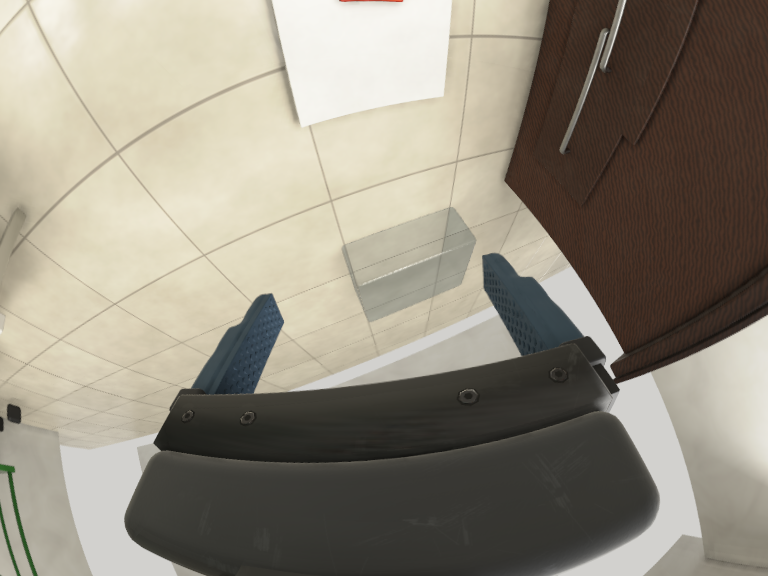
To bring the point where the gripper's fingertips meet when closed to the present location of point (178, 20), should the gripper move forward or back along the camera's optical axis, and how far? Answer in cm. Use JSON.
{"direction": "forward", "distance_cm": 11.9}

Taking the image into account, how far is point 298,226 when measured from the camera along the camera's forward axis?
86.3cm

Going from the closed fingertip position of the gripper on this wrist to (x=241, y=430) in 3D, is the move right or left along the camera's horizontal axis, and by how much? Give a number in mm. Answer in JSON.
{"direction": "left", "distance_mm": 29}

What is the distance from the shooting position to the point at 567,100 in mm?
574

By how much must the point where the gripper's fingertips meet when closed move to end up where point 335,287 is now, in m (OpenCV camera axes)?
(-0.202, -0.003, 1.098)

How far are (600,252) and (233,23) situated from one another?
104.5 cm

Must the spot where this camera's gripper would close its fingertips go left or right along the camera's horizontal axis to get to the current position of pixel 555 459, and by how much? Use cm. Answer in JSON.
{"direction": "right", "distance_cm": 3.2}

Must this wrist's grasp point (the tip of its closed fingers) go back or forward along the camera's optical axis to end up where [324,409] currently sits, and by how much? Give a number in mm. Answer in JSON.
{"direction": "back", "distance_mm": 92}

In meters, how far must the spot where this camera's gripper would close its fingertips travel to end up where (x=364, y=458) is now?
0.107

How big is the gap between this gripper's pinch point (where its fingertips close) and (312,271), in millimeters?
973

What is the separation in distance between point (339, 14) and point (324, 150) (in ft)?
1.130

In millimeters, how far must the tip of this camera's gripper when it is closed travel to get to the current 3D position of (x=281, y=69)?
563

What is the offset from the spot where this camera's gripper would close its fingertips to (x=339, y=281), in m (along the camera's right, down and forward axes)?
(-0.180, -0.028, 1.071)

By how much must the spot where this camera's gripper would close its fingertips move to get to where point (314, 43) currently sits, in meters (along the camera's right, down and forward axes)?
(-0.124, -0.450, 0.255)

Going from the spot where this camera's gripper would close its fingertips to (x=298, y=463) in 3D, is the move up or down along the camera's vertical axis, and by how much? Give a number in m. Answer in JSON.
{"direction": "down", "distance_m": 0.034}

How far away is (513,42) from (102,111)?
958 millimetres

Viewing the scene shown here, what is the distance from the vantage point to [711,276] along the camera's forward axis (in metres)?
0.363

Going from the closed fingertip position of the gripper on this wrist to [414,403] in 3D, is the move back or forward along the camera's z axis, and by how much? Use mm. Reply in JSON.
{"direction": "back", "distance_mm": 94}

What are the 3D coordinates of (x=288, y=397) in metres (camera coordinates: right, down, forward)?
(-0.023, 0.026, 0.066)

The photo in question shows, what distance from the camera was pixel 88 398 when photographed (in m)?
1.113
